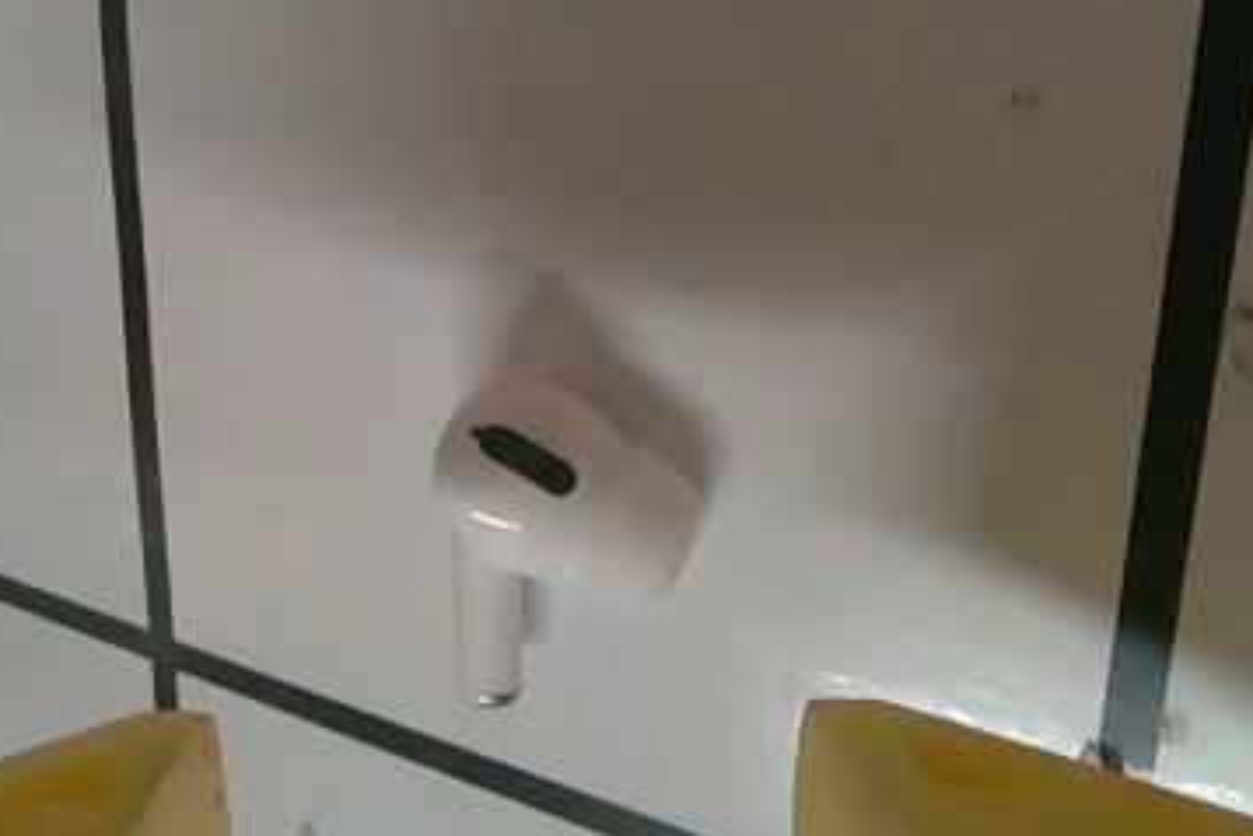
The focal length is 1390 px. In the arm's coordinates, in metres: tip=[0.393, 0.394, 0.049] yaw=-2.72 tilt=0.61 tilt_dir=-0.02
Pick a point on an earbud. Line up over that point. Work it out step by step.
Earbud: at (554, 498)
Where the gripper would land: (703, 595)
Gap right in the image ~ -0.008 m
Gap up in the image ~ 0.011 m
Image right, in the arm's axes = (cos(yaw), sin(yaw)) = (cos(-2.72), sin(-2.72)) = (-0.912, -0.409)
Image up, in the arm's axes = (-sin(yaw), cos(yaw)) = (0.409, -0.912)
Move = gap right * image right + gap up * image up = -0.008 * (-0.912, -0.409) + 0.011 * (0.409, -0.912) = (0.012, -0.007) m
New position = tip + move = (0.393, 0.394) + (0.012, -0.007) = (0.405, 0.387) m
Length of the move = sqrt(0.012**2 + (-0.007)**2) = 0.014 m
Lined up already (within 0.02 m)? 0.014 < 0.02, so yes
